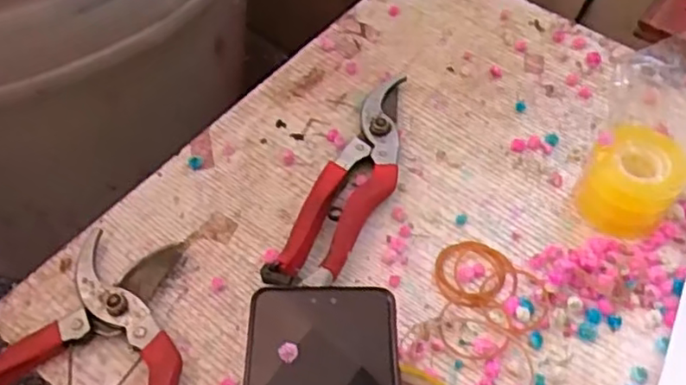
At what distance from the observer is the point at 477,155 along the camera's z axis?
482mm

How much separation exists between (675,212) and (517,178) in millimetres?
107

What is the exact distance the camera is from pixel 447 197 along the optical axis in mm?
460

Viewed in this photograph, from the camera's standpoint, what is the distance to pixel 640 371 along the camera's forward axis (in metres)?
0.386

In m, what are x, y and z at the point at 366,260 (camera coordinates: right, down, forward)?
(0.015, 0.044, 0.430)

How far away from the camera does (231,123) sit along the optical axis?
0.500 metres

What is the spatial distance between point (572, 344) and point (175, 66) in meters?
0.539

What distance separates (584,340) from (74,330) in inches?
11.87

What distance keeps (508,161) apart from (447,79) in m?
0.092

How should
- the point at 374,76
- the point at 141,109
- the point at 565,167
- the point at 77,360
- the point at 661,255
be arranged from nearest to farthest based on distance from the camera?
the point at 77,360 → the point at 661,255 → the point at 565,167 → the point at 374,76 → the point at 141,109

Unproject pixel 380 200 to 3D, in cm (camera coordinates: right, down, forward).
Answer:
(2.5, 0.6, 44.6)

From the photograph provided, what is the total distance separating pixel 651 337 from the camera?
0.400 metres

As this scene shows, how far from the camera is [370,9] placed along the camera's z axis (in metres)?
0.583

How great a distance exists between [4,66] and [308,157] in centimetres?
31.8

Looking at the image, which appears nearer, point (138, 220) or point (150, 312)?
point (150, 312)

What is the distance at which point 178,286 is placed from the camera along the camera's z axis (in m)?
0.416

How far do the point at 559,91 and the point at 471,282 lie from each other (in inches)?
7.73

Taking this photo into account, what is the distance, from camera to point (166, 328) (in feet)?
1.295

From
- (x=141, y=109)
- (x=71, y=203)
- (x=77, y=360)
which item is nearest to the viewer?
(x=77, y=360)

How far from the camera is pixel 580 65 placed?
54.1 cm

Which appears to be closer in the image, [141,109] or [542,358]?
[542,358]

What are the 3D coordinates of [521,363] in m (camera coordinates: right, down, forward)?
(0.104, 0.100, 0.386)
